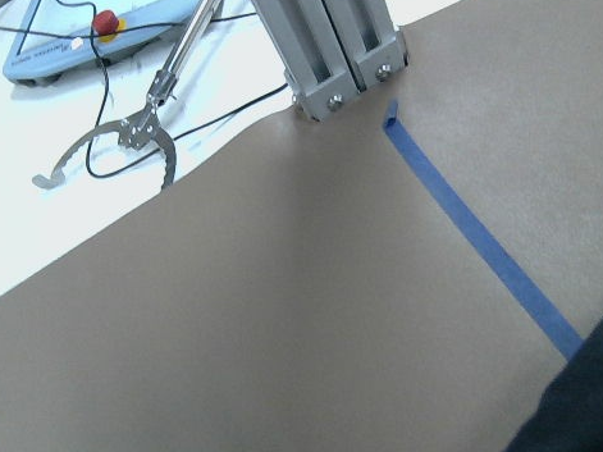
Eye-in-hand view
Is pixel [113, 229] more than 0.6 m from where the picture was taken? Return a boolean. False
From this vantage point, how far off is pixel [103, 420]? Approx. 0.302 m
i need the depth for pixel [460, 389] Approx. 0.243 m
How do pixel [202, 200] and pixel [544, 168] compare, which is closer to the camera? Pixel [544, 168]
